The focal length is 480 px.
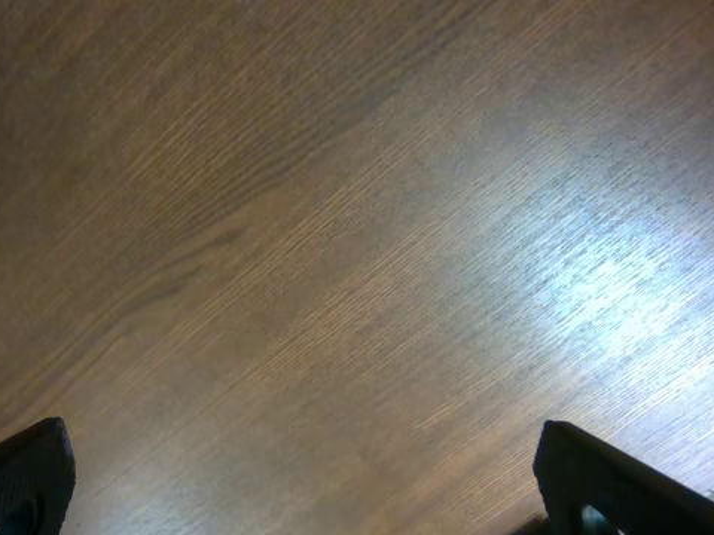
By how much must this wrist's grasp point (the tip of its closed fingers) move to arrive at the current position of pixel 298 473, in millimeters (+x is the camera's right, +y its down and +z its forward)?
(-33, 114, 250)

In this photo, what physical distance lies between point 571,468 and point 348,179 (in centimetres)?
22.0

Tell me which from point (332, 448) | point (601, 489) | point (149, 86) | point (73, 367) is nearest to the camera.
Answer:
point (601, 489)

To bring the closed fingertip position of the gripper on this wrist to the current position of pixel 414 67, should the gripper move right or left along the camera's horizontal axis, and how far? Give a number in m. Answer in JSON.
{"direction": "right", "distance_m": 0.041}

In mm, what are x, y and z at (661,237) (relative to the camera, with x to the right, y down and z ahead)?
(188, -19, 318)

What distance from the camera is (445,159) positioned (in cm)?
28.8

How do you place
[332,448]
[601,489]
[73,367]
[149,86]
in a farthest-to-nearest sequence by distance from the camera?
[332,448] > [73,367] > [149,86] > [601,489]

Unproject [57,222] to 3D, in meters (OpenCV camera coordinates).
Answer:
(-0.180, -0.027, 0.271)

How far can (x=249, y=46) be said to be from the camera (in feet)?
0.840

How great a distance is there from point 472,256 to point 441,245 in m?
0.021

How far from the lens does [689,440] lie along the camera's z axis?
371mm

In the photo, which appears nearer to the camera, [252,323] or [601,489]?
[601,489]

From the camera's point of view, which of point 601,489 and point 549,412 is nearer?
point 601,489

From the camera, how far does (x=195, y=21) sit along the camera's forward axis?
9.80 inches

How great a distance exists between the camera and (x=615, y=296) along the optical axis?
1.075 feet

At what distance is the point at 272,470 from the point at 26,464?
29.1 cm

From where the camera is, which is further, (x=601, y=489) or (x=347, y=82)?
(x=347, y=82)

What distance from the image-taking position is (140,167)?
0.268 m

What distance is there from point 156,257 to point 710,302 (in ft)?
1.169

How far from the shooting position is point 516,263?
0.313 m

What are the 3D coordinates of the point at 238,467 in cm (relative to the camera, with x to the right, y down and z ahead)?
(-8.5, 14.3, 33.8)

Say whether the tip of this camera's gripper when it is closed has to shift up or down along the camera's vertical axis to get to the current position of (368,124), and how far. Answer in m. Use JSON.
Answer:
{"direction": "up", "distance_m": 0.116}

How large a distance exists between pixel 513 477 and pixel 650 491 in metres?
0.329

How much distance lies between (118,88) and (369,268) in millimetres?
178

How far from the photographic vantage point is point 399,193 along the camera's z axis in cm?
29.1

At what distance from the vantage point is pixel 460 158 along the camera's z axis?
0.947ft

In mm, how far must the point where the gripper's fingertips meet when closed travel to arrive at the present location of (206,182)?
215
